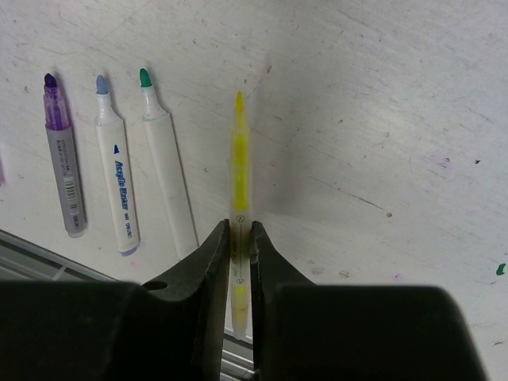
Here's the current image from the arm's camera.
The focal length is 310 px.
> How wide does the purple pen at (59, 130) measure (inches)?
0.4 in
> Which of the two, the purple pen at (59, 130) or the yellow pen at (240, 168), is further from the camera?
the purple pen
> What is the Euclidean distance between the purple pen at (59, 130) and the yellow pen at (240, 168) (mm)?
96 mm
